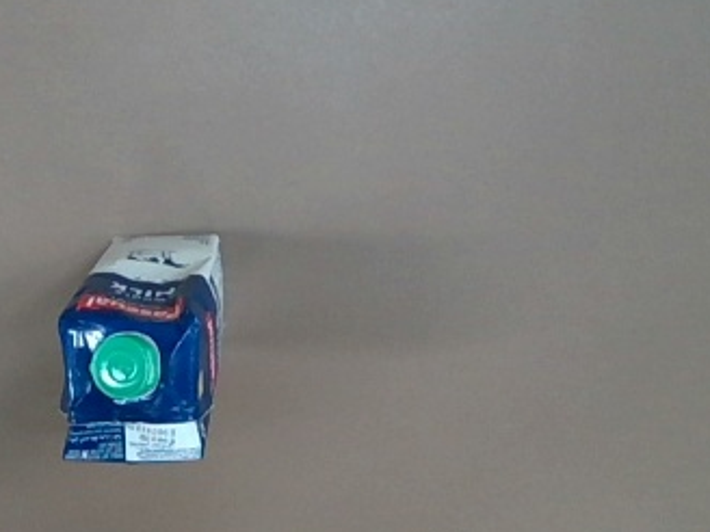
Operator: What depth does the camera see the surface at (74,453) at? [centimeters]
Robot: Measured from the camera, the surface at (74,453) is 39.4 centimeters away.
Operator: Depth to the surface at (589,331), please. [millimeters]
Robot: In camera coordinates, the surface at (589,331) has a depth of 634 millimeters.
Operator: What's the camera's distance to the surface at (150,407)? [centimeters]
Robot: The z-distance from the camera to the surface at (150,407) is 38.9 centimeters.
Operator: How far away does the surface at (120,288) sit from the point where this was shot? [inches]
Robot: The range from the camera to the surface at (120,288) is 17.4 inches.
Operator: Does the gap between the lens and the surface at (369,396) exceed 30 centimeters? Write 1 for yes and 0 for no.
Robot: 1
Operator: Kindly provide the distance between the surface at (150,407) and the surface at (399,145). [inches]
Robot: The direct distance between the surface at (150,407) and the surface at (399,145) works out to 11.0 inches.
